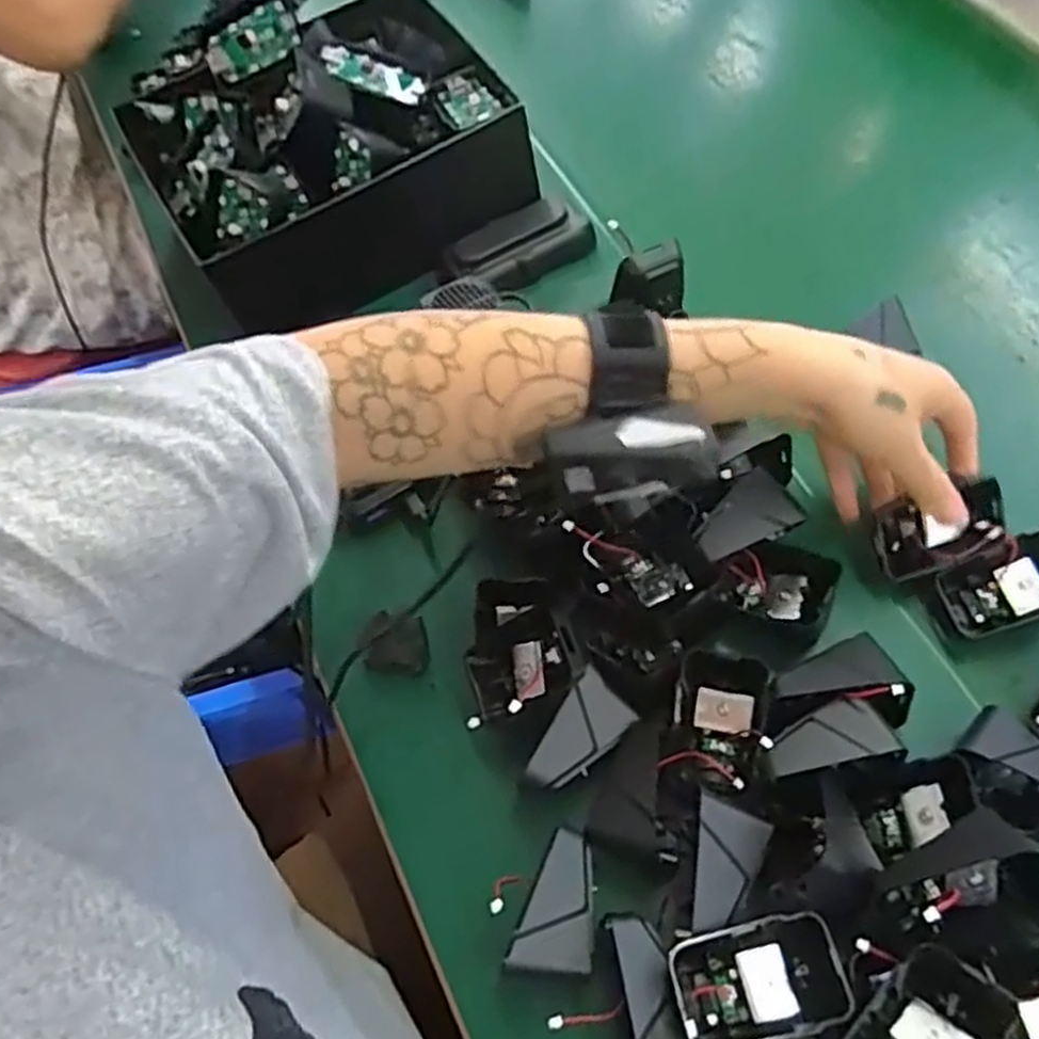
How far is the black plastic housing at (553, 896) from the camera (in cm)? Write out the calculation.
Opposite edges: (562, 827), (548, 975)
Real span ≈ 6.8 cm
Span in the image = √((562 - 548)² + (975 - 827)²) = 149 px
Focal length ≈ 850 px
Depth = focal length × real span / span in the image = 850 × 6.8 / 149 = 38.8 cm
